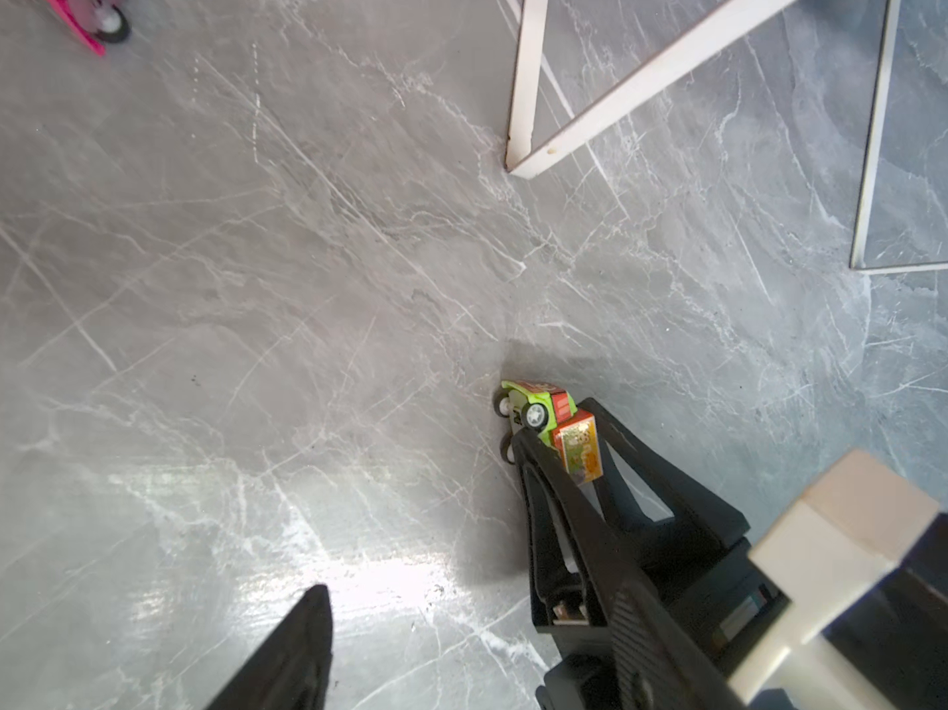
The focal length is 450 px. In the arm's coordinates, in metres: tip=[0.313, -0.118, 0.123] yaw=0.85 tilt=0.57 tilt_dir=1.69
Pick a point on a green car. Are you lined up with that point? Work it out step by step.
Green car: at (539, 406)
Where the gripper would land: (372, 466)
Offset right in the image ≈ 0.065 m
Offset up in the image ≈ 0.026 m
Image right, in the arm's axes = (cos(yaw), sin(yaw)) = (cos(0.85), sin(0.85)) = (0.660, 0.751)
Image up, in the arm's axes = (-sin(yaw), cos(yaw)) = (-0.751, 0.660)
Move = offset right * image right + offset up * image up = 0.065 * (0.660, 0.751) + 0.026 * (-0.751, 0.660) = (0.023, 0.066) m
New position = tip + move = (0.313, -0.118) + (0.023, 0.066) = (0.336, -0.052) m
Distance to move = sqrt(0.023^2 + 0.066^2) = 0.070 m
Lined up (within 0.02 m)? 0.070 >= 0.02, so no
